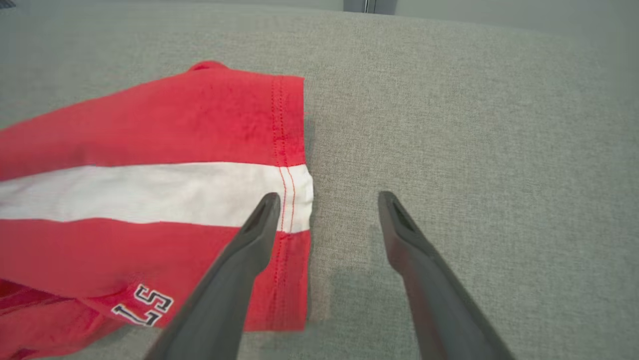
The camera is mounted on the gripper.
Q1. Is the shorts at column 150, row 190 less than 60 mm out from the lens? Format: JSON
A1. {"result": false}

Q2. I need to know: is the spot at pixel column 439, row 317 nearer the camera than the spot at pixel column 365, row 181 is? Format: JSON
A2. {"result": true}

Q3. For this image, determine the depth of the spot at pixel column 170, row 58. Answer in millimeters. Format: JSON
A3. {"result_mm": 232}

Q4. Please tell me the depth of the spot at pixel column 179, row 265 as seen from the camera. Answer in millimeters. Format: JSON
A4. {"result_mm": 125}

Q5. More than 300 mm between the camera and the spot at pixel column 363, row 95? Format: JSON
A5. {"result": false}

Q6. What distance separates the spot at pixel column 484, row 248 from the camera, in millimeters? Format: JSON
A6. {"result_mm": 158}

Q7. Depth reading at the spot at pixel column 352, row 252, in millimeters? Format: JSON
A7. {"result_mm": 159}

